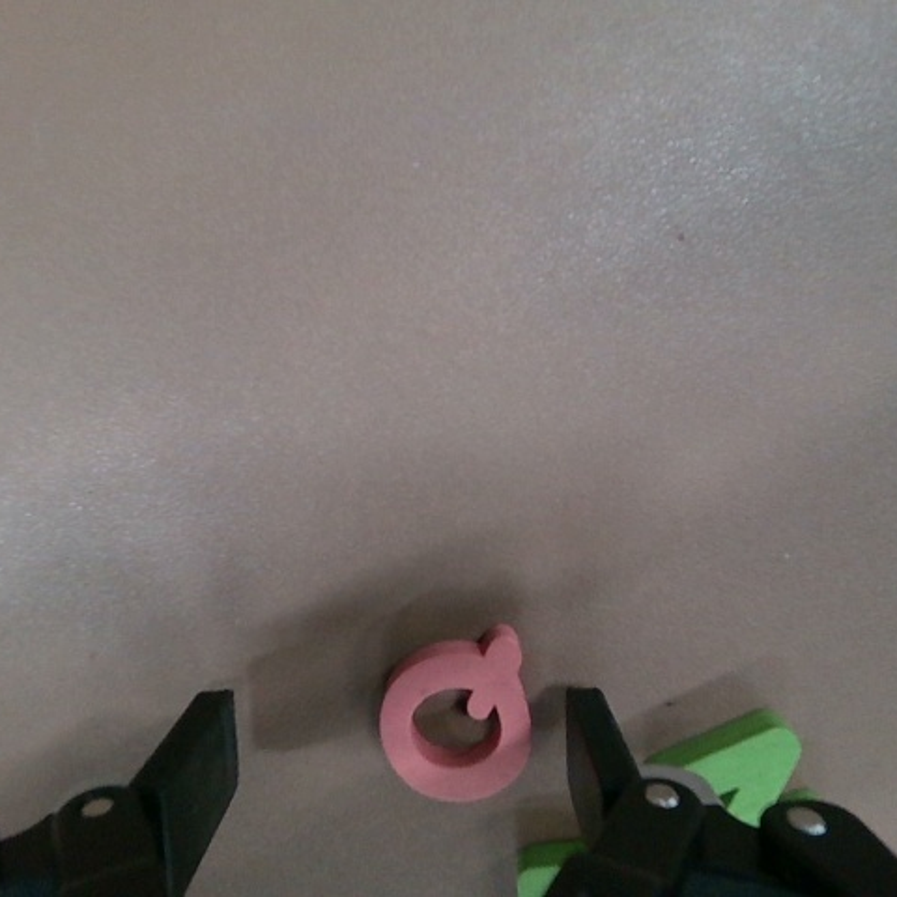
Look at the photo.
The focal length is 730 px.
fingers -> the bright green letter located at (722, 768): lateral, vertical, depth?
2.7 inches right, 0.2 inches down, 0.6 inches back
